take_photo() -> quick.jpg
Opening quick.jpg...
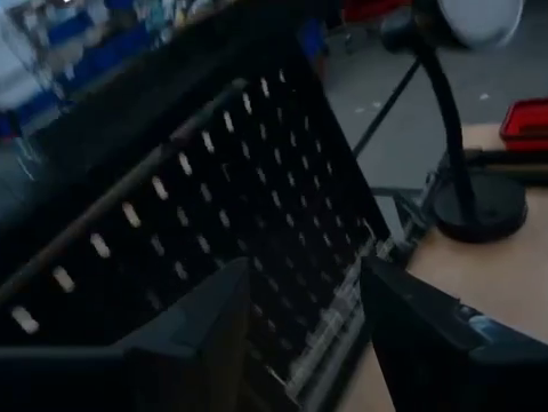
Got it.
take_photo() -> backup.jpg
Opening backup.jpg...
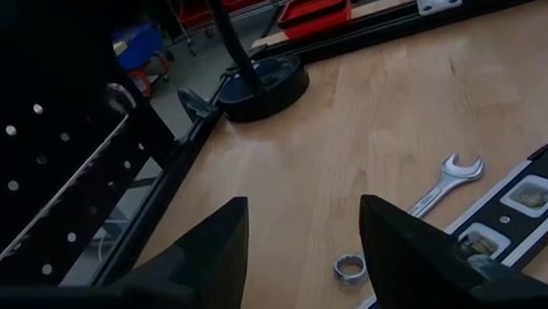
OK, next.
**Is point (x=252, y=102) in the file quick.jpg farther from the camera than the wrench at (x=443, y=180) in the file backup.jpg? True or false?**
true

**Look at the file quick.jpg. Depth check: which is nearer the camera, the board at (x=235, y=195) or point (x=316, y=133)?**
the board at (x=235, y=195)

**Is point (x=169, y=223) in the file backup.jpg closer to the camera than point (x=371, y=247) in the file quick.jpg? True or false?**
true

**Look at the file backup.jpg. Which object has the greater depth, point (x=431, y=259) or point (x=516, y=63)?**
point (x=516, y=63)

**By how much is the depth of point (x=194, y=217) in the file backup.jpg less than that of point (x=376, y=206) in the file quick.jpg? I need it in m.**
0.150 m

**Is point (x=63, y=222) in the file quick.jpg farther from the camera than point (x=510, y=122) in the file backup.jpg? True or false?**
false

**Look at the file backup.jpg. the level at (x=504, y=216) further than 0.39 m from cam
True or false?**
false

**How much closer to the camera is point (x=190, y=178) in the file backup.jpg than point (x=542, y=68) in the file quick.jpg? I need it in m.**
1.669 m

